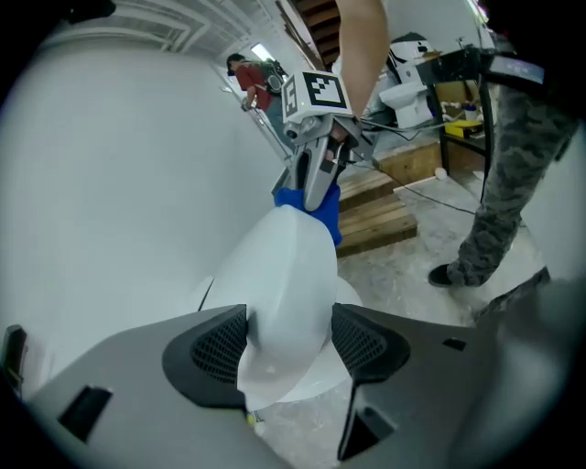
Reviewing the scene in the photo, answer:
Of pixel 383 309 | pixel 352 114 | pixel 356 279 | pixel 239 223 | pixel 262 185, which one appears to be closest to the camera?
pixel 352 114

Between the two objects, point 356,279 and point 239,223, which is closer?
point 356,279

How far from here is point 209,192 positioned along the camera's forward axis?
774mm

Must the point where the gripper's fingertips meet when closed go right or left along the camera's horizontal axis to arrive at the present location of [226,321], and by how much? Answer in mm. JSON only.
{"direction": "left", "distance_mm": 43}

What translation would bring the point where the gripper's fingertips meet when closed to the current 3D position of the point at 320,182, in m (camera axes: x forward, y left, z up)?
(0.065, -0.029, 0.122)

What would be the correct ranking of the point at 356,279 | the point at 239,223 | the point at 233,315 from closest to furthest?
the point at 233,315 → the point at 356,279 → the point at 239,223

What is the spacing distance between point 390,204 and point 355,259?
0.434 meters

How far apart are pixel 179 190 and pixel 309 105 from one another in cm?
79.7

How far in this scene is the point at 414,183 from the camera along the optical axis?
2.908ft

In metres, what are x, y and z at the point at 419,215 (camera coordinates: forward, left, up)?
(0.711, -0.825, 0.124)

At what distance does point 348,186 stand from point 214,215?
3.254ft

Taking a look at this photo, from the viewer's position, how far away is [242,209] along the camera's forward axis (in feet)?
3.222

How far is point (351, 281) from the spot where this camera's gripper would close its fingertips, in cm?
73.2

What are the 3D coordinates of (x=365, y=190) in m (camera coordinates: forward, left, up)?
(0.880, -0.511, 0.306)

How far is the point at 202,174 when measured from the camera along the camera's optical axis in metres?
0.759

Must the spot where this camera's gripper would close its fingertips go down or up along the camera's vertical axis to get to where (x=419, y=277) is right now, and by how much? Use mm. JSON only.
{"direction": "down", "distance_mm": 152}

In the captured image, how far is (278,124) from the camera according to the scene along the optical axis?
1.163m

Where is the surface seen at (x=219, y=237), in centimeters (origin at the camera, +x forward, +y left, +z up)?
(75.6, 42.8, -1.8)

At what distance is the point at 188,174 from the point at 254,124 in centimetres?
147.1

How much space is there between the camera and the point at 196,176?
0.717 meters

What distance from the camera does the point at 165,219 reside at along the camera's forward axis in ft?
1.701

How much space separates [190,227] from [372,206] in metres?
1.121

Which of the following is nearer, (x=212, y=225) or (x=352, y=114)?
(x=352, y=114)

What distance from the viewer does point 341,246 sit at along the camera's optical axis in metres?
0.821

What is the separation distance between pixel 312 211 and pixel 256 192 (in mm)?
1106

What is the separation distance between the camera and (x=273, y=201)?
1392 mm

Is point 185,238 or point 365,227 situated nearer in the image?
point 185,238
